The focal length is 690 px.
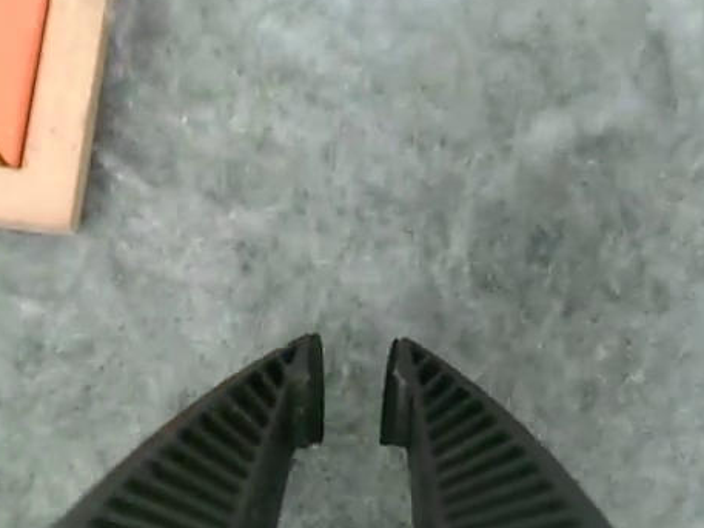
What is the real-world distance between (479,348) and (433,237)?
0.086 feet

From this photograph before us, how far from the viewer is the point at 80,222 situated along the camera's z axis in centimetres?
13.8

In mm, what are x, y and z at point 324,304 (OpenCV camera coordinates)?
(-6, 8, 146)

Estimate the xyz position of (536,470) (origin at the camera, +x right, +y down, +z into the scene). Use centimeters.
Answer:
(2.6, 2.9, 9.6)

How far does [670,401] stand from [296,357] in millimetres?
95

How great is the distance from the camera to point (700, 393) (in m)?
0.163

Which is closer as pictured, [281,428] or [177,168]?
[281,428]

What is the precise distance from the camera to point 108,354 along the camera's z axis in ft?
0.448

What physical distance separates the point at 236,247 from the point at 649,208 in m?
0.099

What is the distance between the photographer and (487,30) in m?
0.162

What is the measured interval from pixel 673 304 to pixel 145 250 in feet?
0.397

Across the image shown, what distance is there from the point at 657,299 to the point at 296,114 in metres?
0.095

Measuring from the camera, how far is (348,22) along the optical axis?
156 millimetres

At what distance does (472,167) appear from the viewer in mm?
157

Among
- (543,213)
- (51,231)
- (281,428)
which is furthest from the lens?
(543,213)

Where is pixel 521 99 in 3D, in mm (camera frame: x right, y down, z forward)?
(40, -39, 161)

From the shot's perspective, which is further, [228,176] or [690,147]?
[690,147]

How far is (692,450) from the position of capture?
16.1cm

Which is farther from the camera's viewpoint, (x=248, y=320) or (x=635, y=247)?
(x=635, y=247)

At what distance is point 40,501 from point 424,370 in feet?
0.244

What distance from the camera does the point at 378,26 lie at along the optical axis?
15.7cm

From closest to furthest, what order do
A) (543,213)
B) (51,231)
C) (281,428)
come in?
(281,428) → (51,231) → (543,213)

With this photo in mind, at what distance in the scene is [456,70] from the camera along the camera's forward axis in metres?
0.159
